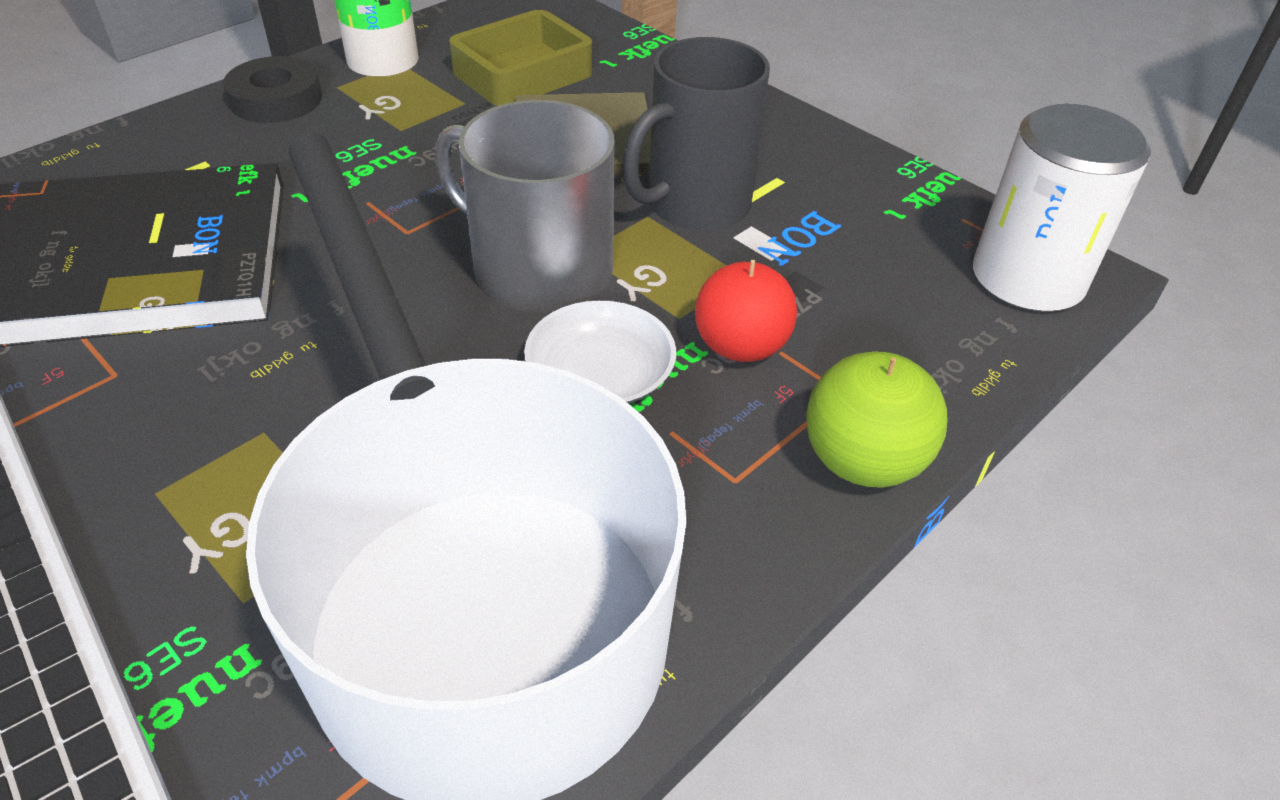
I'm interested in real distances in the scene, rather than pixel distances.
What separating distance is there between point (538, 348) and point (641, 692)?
9.25 inches

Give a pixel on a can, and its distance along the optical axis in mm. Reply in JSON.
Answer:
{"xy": [1058, 205], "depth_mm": 565}

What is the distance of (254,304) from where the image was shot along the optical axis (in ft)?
1.929

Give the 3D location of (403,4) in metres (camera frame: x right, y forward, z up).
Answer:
(-0.191, 0.784, 0.319)

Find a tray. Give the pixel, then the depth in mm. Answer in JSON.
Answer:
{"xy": [519, 47], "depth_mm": 843}

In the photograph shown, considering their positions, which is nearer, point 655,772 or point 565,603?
point 655,772

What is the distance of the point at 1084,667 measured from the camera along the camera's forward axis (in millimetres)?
1143

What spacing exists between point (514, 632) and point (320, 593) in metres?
0.091

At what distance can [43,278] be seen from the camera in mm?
588

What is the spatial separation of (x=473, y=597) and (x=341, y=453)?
93mm

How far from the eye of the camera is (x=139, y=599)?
459mm

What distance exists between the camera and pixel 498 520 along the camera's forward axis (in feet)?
1.614

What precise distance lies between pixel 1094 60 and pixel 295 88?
2.022 metres

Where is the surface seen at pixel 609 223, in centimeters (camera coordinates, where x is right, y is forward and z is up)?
(-1.9, 59.9, 10.9)

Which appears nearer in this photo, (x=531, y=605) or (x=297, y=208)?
(x=531, y=605)

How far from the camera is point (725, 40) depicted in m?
0.648

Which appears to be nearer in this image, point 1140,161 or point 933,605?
point 1140,161

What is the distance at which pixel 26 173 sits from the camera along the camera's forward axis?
69.8 cm

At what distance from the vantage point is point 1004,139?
1.959m
